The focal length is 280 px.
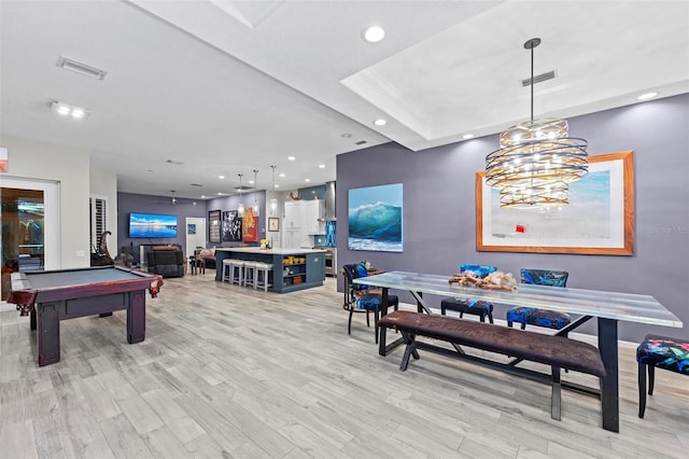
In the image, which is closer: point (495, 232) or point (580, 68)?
point (580, 68)

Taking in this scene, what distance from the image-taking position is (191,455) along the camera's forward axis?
167cm

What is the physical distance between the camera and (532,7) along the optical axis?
2.16m

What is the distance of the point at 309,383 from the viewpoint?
2498mm

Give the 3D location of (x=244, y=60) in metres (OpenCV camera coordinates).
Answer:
(-0.85, -1.43, 2.41)

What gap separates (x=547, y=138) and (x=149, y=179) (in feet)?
32.2

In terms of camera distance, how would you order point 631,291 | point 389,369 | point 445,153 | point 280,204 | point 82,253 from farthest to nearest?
point 280,204
point 82,253
point 445,153
point 631,291
point 389,369

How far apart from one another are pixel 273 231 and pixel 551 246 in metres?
8.52

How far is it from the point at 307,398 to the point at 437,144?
13.4 ft

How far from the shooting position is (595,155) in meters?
3.49

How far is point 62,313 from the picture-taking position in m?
2.98

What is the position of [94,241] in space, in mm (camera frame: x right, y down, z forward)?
(-6938, 343, 7863)

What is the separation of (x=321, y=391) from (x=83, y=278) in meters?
3.52

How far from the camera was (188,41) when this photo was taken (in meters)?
2.44

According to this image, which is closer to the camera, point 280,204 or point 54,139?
point 54,139

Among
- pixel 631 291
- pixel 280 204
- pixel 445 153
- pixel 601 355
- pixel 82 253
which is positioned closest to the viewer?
pixel 601 355

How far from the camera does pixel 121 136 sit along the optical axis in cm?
485

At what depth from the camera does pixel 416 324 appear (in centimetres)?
267

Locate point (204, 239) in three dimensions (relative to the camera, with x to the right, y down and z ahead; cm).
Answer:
(-648, 47, 1308)

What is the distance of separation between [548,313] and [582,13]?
2.67 m

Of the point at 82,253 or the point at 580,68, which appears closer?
the point at 580,68

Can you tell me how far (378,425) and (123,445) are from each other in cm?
161

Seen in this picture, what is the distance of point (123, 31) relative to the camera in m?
2.31
